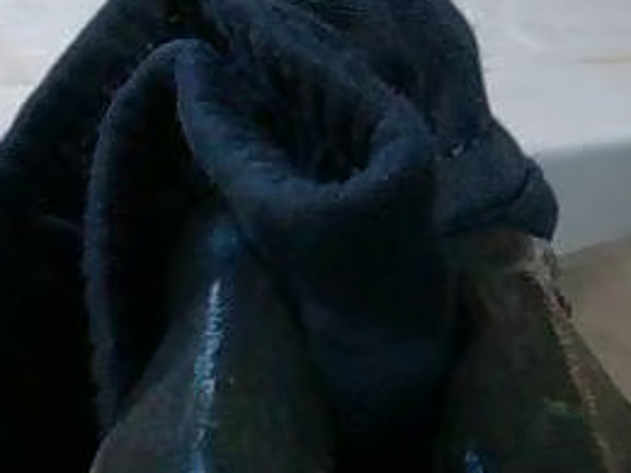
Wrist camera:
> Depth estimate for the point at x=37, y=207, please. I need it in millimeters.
Around 94 millimeters.
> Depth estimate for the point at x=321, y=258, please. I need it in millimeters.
Around 64 millimeters.
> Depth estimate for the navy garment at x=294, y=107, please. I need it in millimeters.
Around 75 millimeters.
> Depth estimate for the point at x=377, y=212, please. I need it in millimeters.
Around 63 millimeters.
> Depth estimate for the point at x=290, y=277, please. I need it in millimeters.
Around 66 millimeters.
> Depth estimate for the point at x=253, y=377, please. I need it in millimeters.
Around 63 millimeters.
